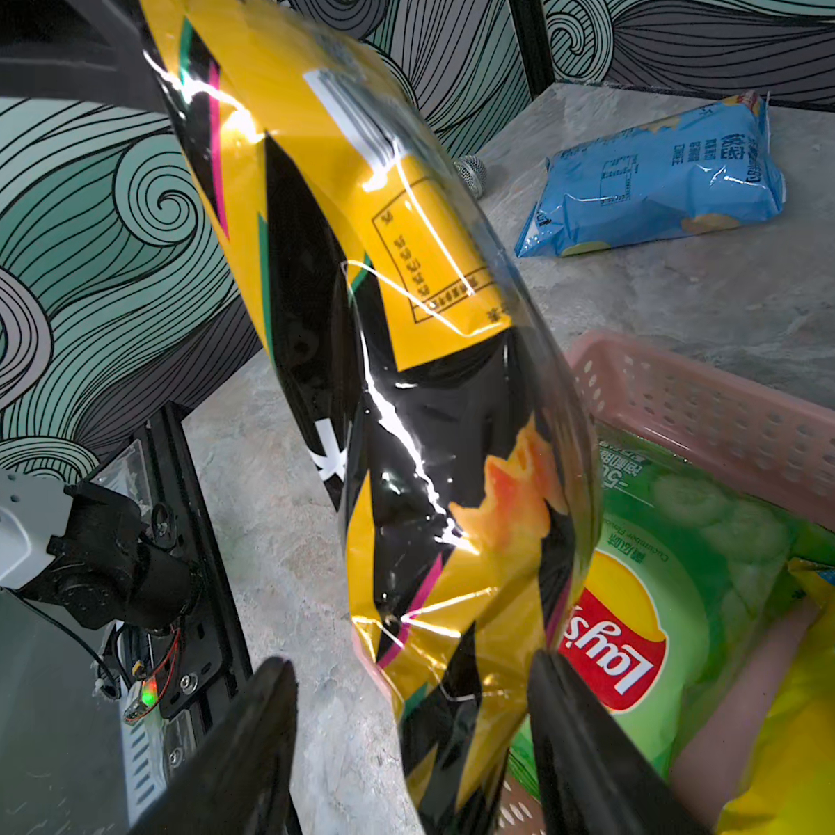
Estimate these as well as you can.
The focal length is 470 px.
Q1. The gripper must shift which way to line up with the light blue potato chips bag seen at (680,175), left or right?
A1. Right.

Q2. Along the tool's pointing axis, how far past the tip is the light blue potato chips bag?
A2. 36.1 centimetres.

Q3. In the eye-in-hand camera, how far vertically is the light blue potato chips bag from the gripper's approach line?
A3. Up 7.8 centimetres.

